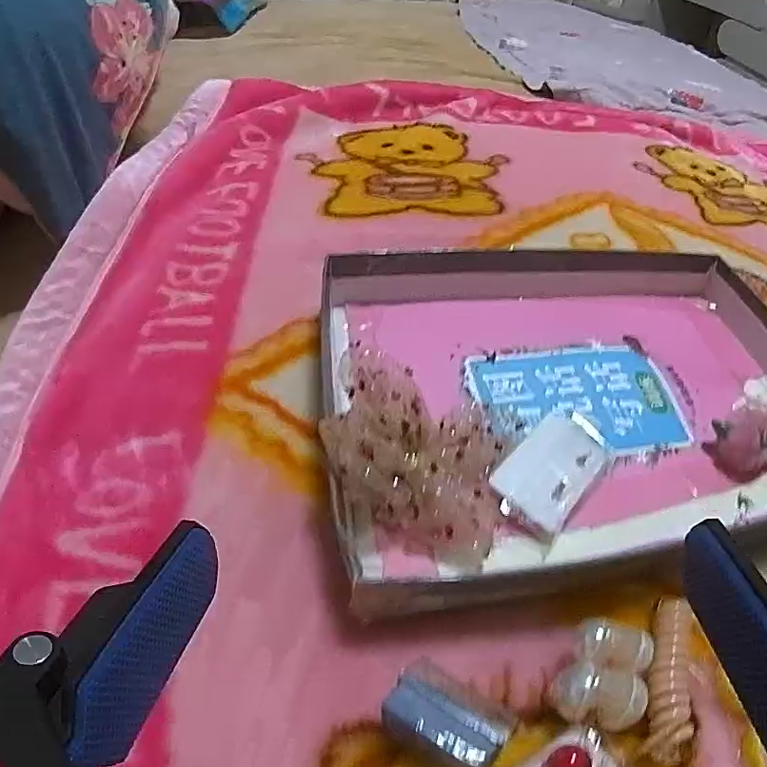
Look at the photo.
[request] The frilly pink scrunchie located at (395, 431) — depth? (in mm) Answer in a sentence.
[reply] The frilly pink scrunchie located at (395, 431) is at a depth of 272 millimetres.
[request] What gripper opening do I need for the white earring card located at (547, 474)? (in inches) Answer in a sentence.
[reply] Width-wise, the white earring card located at (547, 474) comes in at 1.7 inches.
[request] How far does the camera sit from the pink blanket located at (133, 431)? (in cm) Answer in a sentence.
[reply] The pink blanket located at (133, 431) is at a depth of 29.2 centimetres.
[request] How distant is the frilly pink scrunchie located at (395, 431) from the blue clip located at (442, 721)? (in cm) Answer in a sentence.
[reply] The real-world distance between the blue clip located at (442, 721) and the frilly pink scrunchie located at (395, 431) is approximately 13.6 centimetres.
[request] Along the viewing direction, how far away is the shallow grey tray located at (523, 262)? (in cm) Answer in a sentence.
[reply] The shallow grey tray located at (523, 262) appears at a camera distance of 39.7 centimetres.
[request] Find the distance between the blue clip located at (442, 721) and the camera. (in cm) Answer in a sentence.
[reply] The blue clip located at (442, 721) has a depth from the camera of 17.2 centimetres.
